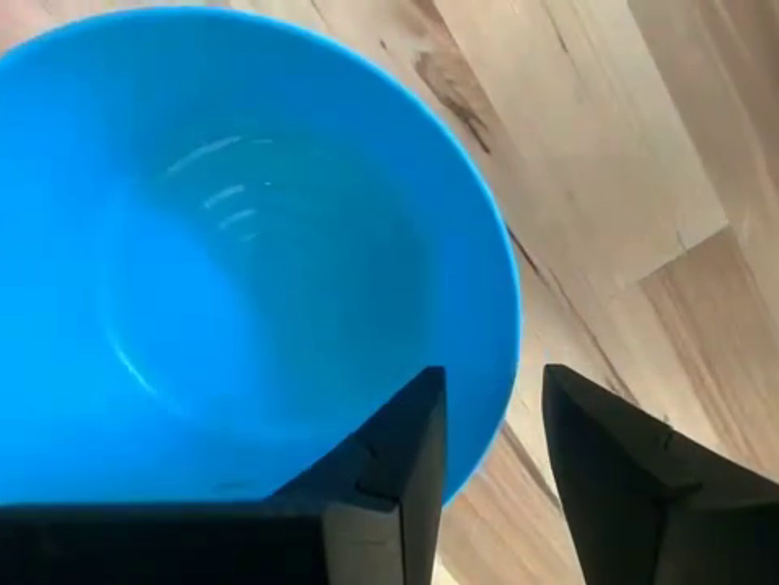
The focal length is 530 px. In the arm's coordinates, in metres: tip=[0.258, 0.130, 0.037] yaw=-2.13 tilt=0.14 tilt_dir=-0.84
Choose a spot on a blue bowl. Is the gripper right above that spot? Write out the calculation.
Blue bowl: at (215, 246)
Spot straight below the gripper: (483, 323)
Offset right in the image ~ -0.074 m
Offset up in the image ~ 0.024 m
Image right, in the arm's axes = (cos(yaw), sin(yaw)) = (cos(-2.13), sin(-2.13)) = (-0.531, -0.848)
Image up, in the arm's axes = (-sin(yaw), cos(yaw)) = (0.848, -0.531)
Move = offset right * image right + offset up * image up = -0.074 * (-0.531, -0.848) + 0.024 * (0.848, -0.531) = (0.060, 0.050) m
Goal = tip + move = (0.258, 0.130) + (0.060, 0.050) = (0.318, 0.180) m
Length of the move = sqrt(0.060**2 + 0.050**2) = 0.078 m
Lined up (within 0.02 m)? 0.078 >= 0.02, so no
